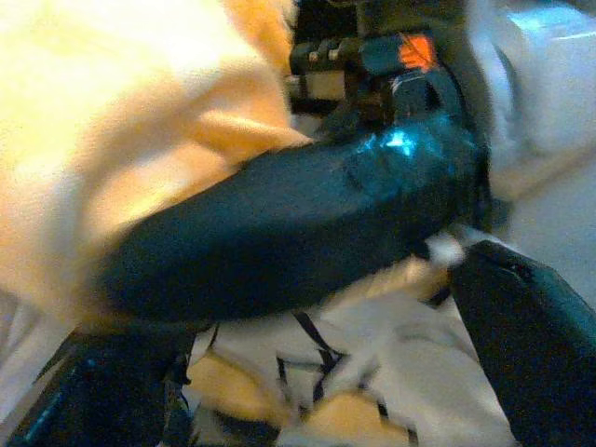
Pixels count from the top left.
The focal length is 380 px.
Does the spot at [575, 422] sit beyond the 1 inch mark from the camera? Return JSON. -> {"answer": true}
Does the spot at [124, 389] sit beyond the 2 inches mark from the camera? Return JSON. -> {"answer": true}
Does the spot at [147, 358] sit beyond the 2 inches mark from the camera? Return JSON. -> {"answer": true}
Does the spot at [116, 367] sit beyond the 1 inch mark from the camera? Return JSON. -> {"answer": true}
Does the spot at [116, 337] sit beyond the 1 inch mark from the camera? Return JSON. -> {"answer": true}
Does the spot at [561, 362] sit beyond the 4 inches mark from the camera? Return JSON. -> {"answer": false}
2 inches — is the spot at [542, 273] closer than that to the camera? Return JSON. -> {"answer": false}
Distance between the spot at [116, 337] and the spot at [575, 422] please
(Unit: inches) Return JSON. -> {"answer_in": 3.1}
